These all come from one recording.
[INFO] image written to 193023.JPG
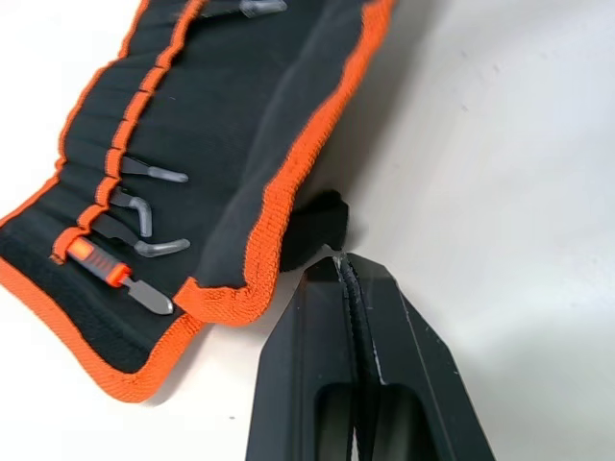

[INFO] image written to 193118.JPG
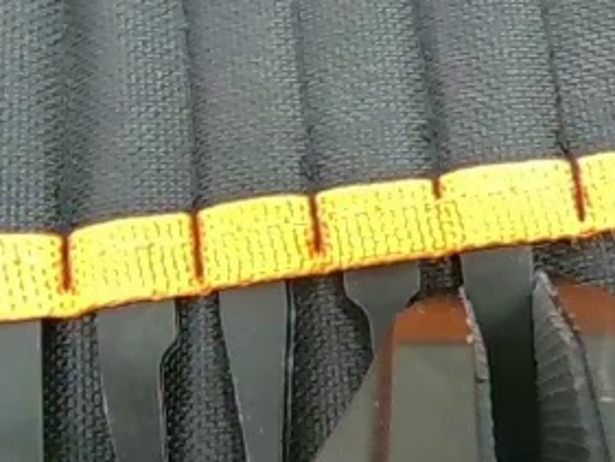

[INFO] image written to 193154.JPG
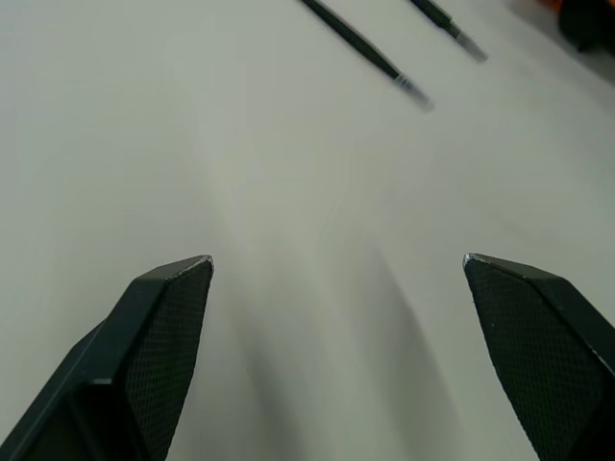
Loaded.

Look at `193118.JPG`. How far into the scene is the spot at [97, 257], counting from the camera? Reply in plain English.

That's 10.8 centimeters.

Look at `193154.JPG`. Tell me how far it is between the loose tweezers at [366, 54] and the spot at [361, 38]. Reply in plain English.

It comes to 1.2 centimeters.

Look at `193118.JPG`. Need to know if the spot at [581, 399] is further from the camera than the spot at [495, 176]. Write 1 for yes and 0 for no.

0

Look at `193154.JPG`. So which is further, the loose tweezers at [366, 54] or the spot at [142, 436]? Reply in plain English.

Farther: the loose tweezers at [366, 54]

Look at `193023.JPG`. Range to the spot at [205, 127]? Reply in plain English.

I'd say 15.9 centimeters.

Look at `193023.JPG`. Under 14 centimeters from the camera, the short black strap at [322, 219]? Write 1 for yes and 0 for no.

1

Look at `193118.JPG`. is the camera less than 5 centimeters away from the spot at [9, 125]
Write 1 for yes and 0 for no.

0

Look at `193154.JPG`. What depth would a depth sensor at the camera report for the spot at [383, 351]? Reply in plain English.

That's 12.2 centimeters.

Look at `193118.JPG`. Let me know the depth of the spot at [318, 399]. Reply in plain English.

It's 9.9 centimeters away.

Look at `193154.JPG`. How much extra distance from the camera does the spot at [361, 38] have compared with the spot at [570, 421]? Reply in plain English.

By about 14.7 centimeters.

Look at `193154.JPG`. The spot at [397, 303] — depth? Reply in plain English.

Depth: 13.1 centimeters.

